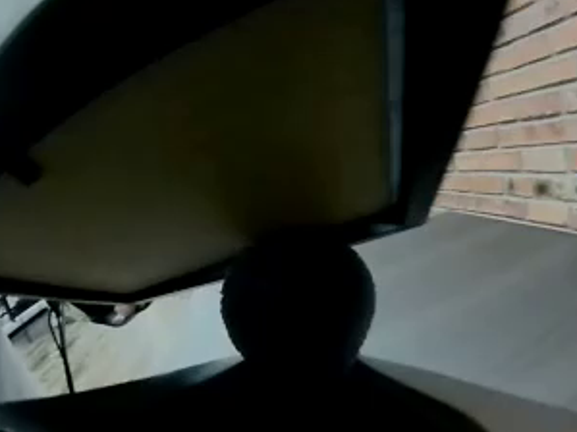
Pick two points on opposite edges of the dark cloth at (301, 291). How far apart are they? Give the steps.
True size: about 3.7 cm
Edge pixels: (276, 367), (319, 237)
Apparent size = sqrt((319 - 276)^2 + (367 - 237)^2) = 137 px
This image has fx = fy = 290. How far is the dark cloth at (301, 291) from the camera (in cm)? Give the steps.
Distance from the camera = focal length * true size / apparent size = 290 * 3.7 / 137 = 7.8 cm
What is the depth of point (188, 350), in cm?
46.0
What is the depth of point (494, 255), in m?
0.52
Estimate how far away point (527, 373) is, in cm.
23.9
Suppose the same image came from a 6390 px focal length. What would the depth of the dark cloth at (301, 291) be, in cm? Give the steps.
Distance from the camera = focal length * true size / apparent size = 6390 * 3.7 / 137 = 172.6 cm
